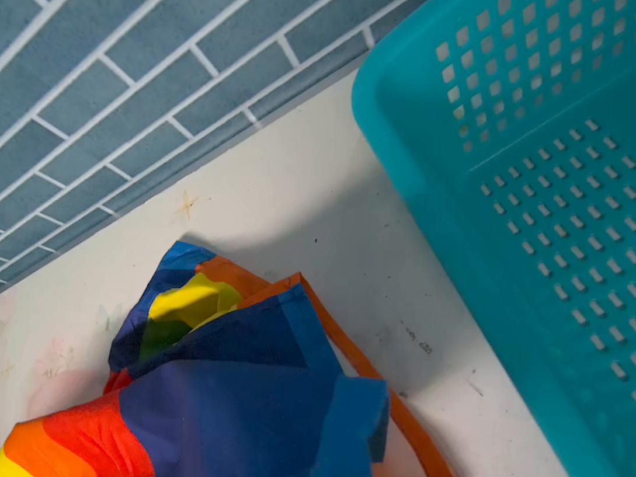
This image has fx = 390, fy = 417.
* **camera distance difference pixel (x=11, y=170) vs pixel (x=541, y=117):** 0.082 meters.
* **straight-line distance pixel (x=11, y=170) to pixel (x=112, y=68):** 0.168 meters.
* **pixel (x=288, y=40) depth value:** 0.355 meters.
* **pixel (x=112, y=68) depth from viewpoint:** 0.325 meters.
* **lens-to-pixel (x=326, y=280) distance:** 0.317 meters.
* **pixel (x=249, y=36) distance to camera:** 0.341 meters.
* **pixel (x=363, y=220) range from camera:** 0.323 meters.
